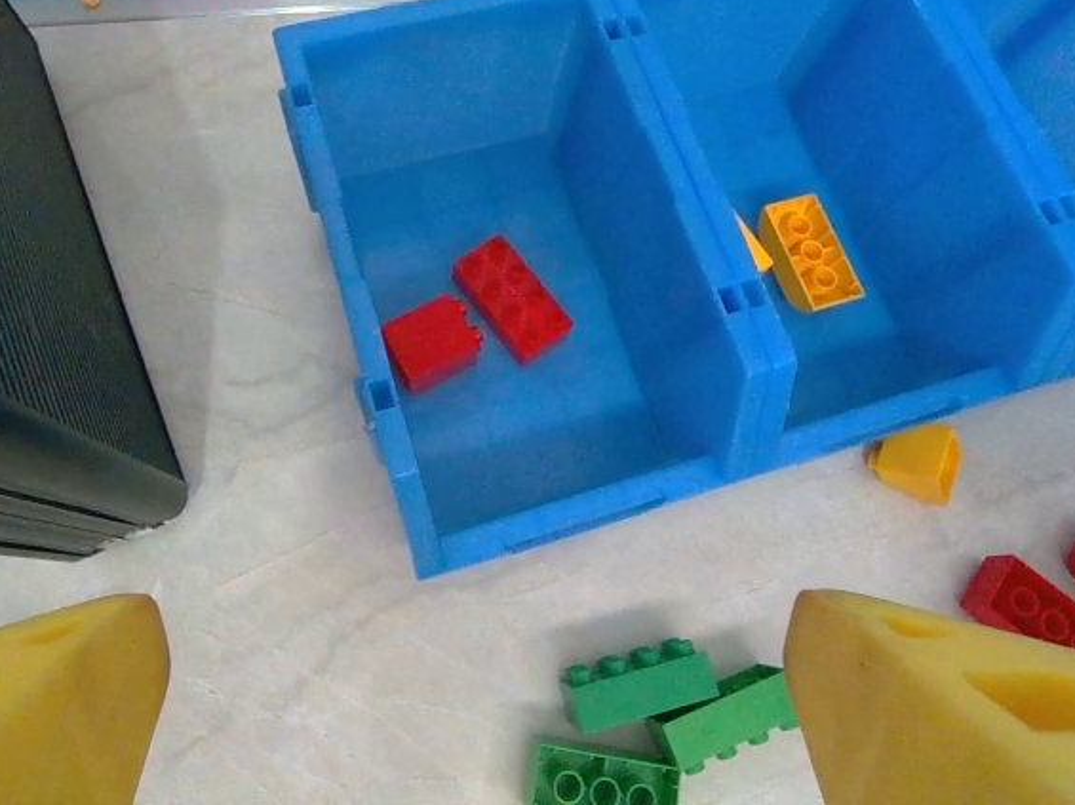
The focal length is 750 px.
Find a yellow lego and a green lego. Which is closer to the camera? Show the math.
Yellow lego: at (815, 273), depth ≈ 40.0 cm
Green lego: at (617, 691), depth ≈ 32.4 cm
Depths: 32.4 < 40.0
Answer: green lego
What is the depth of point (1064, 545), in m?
0.39
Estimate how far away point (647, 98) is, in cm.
32.3
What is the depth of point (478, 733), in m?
0.34
